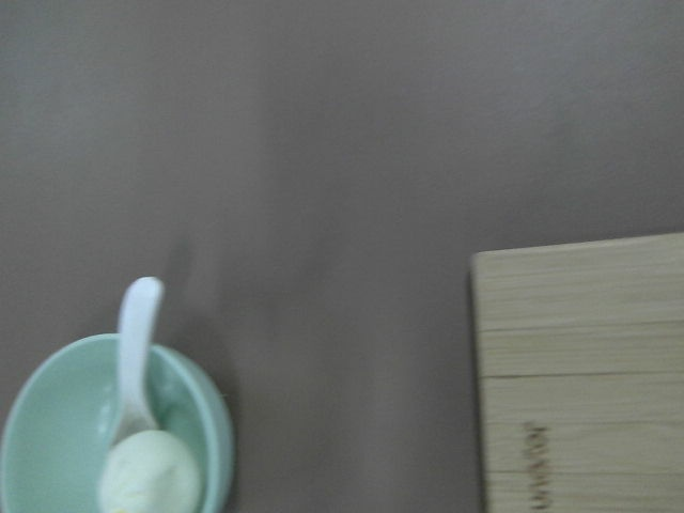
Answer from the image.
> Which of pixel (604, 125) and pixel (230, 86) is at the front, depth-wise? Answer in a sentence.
I'd say pixel (604, 125).
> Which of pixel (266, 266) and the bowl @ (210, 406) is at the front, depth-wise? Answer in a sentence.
I'd say the bowl @ (210, 406).
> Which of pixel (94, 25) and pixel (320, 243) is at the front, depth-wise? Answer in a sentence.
I'd say pixel (320, 243).
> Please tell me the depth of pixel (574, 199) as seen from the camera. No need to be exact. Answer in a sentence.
It's roughly 27cm from the lens.
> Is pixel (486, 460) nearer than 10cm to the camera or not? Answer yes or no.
No
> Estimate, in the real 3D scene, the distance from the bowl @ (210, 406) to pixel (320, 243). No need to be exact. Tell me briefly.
Straight line: 11cm.
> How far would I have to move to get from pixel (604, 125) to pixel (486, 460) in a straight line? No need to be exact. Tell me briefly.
Straight line: 19cm.
